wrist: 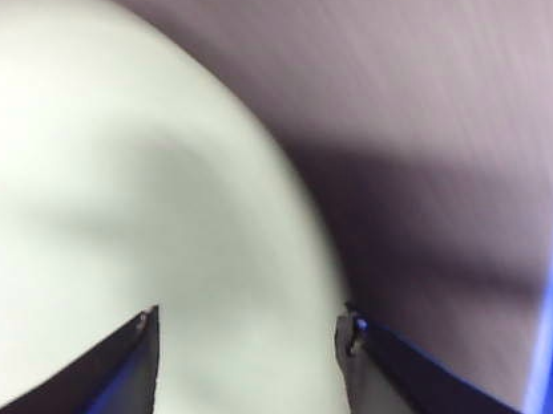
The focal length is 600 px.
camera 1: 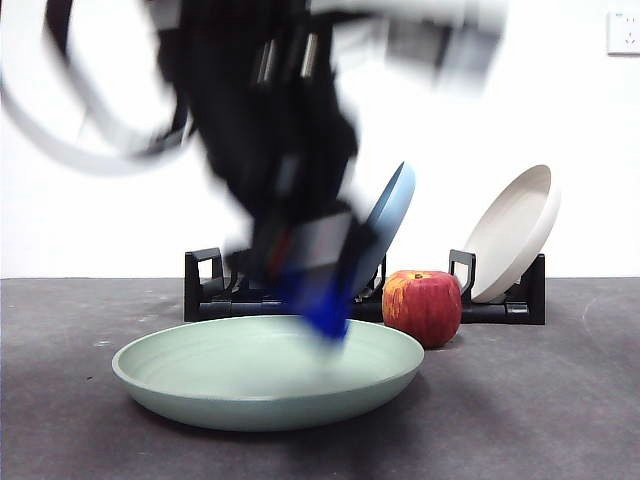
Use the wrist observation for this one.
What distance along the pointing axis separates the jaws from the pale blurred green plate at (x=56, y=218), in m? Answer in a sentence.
Moving straight along its axis, the tool tip reaches the level of the pale blurred green plate at (x=56, y=218) after 0.091 m.

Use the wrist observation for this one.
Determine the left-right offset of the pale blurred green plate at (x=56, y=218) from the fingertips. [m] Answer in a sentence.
I need to move sideways to line up with the pale blurred green plate at (x=56, y=218), and the move is 0.071 m left.

